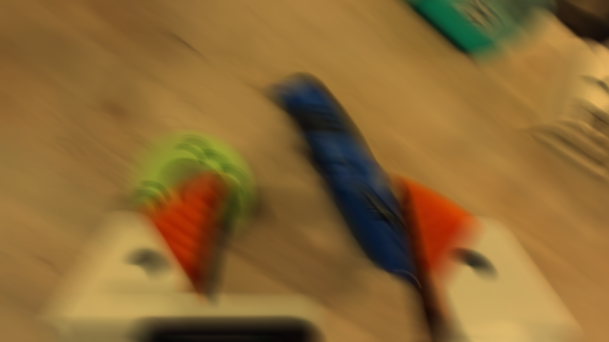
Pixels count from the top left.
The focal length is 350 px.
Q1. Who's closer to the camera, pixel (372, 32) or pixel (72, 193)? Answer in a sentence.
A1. Pixel (72, 193) is in front.

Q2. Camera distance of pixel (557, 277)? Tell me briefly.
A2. Depth: 40.8 cm.

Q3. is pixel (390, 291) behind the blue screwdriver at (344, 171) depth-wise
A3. yes

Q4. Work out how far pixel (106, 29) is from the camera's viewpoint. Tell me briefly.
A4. Depth: 29.9 cm.

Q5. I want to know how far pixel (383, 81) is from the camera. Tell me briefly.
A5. Somewhere near 36.7 cm.

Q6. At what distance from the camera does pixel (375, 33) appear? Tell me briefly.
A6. Maybe 36.9 cm.

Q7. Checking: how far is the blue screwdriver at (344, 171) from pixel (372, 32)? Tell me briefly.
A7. Around 16.5 cm, point to point.

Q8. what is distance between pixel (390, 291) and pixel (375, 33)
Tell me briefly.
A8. About 26.8 cm, straight-line.

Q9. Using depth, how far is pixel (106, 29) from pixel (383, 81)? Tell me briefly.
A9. Around 26.3 cm, point to point.

